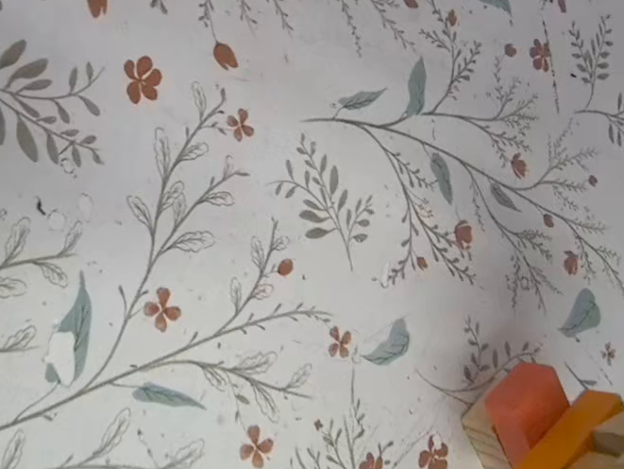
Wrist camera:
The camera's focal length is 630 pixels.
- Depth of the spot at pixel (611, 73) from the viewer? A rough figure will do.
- 43 centimetres
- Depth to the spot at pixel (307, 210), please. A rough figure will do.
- 28 centimetres
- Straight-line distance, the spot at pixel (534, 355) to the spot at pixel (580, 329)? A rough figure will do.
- 4 centimetres
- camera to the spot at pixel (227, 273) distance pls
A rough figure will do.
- 25 centimetres
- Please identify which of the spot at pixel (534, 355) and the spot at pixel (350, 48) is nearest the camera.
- The spot at pixel (350, 48)
